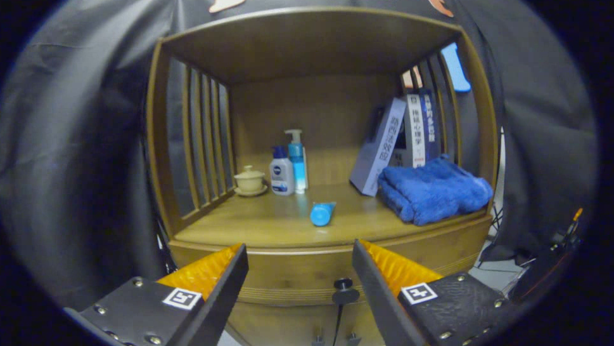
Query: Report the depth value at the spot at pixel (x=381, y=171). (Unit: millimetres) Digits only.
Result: 432
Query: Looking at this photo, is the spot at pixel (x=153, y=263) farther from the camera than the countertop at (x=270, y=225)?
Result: Yes.
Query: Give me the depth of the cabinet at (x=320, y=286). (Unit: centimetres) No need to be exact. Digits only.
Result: 26
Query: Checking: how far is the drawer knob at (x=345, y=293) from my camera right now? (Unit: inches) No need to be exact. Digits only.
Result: 9
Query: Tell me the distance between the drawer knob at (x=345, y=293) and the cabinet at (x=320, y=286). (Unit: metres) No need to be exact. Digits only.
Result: 0.04
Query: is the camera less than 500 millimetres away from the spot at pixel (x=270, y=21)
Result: Yes.
